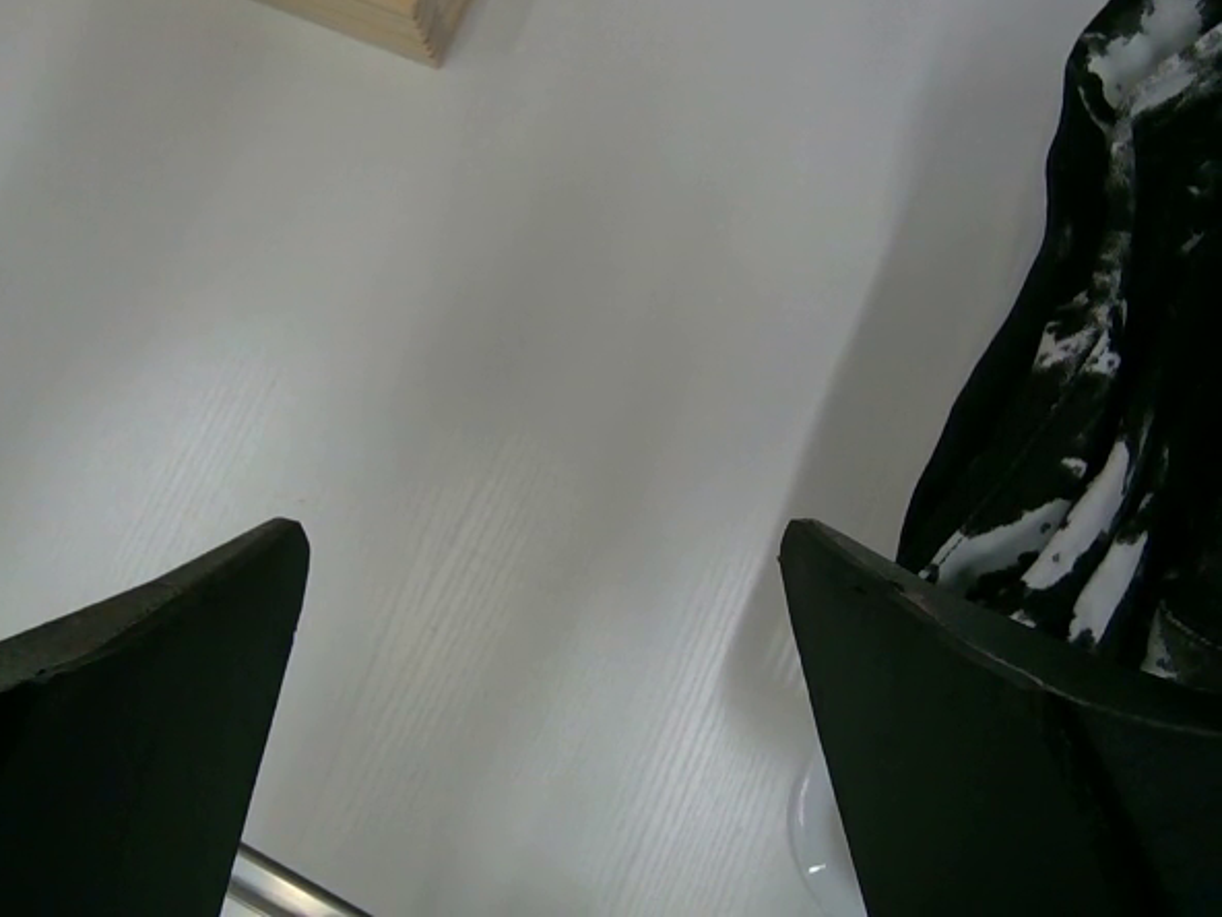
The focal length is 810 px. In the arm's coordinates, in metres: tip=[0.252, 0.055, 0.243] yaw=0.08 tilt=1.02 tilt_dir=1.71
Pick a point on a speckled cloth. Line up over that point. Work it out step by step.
Speckled cloth: pixel (1101, 339)
Where the gripper would land: (591, 543)
Gap right in the picture ≈ 0.158 m
Gap up in the picture ≈ 0.062 m
Picture right, in the arm's axes = (cos(yaw), sin(yaw)) = (cos(0.08), sin(0.08)) = (0.997, 0.080)
Picture up, in the arm's axes = (-sin(yaw), cos(yaw)) = (-0.080, 0.997)
Move = gap right · picture right + gap up · picture up = 0.158 · (0.997, 0.080) + 0.062 · (-0.080, 0.997) = (0.153, 0.074) m
New position = tip + move = (0.252, 0.055) + (0.153, 0.074) = (0.405, 0.129) m
Distance to move = √(0.153² + 0.074²) = 0.170 m
Lined up already (within 0.02 m)? 0.170 ≥ 0.02, so no
